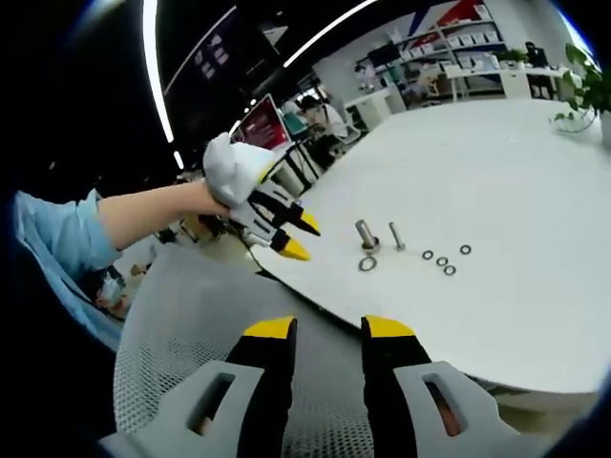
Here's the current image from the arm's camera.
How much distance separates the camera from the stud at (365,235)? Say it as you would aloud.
Three hundred fifty-four millimetres.
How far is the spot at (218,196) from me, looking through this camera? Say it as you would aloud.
Two hundred twenty-nine millimetres.
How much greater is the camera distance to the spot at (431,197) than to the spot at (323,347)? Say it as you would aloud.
One hundred seventeen millimetres.
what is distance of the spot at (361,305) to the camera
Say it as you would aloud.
Two hundred ninety-four millimetres.
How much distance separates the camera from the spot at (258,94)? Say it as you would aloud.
Three thousand six hundred thirty-eight millimetres.
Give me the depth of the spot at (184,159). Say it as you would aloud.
Three thousand four hundred ninety-two millimetres.
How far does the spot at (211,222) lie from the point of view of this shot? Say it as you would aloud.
Three thousand nine hundred seventy-eight millimetres.
